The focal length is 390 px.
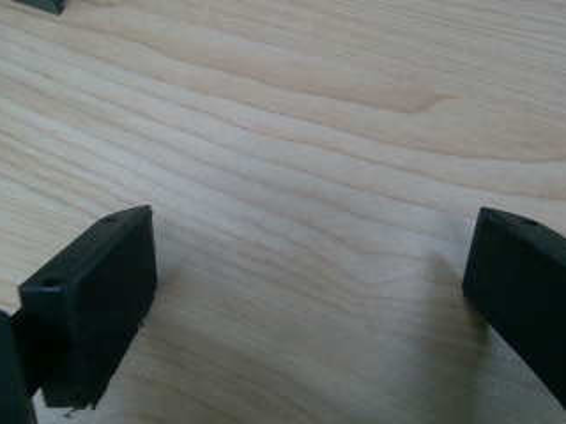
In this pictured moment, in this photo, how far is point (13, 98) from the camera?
0.132m

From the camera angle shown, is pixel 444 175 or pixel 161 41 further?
pixel 161 41

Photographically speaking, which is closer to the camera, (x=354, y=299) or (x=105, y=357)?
(x=105, y=357)

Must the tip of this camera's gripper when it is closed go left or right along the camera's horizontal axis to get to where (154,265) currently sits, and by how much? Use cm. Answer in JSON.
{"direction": "left", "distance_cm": 4.0}

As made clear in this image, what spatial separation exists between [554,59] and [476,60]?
29 millimetres

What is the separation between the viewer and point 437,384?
93 millimetres

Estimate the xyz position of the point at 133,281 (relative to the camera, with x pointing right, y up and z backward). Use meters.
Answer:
(-0.031, -0.014, -0.078)

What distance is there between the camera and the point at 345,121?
0.129m

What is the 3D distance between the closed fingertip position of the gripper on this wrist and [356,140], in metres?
0.037

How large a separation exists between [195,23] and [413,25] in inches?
3.37

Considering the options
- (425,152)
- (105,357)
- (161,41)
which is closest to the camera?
(105,357)

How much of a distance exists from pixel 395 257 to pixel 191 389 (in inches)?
2.48

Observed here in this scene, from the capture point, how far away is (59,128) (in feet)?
0.413

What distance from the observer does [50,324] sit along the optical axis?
6.0 centimetres

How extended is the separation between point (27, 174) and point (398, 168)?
11.6 centimetres

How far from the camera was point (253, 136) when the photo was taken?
125 millimetres

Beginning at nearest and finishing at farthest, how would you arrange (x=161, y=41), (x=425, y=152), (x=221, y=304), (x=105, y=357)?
(x=105, y=357) → (x=221, y=304) → (x=425, y=152) → (x=161, y=41)

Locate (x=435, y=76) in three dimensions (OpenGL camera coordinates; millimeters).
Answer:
(55, 48, -139)

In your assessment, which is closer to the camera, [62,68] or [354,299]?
[354,299]

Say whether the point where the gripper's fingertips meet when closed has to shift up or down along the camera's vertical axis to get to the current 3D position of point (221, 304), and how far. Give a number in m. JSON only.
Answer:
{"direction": "down", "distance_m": 0.018}

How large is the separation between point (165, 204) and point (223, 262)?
26mm

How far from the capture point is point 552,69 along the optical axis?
0.141 metres

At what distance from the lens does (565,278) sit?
66 millimetres

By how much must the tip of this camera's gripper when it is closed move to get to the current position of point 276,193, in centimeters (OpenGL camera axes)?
(-0.7, 1.2, -0.3)

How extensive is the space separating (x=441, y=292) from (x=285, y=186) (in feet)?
0.172

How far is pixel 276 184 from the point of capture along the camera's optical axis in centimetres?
11.7

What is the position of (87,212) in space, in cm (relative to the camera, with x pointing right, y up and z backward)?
(-5.8, 0.0, -11.2)
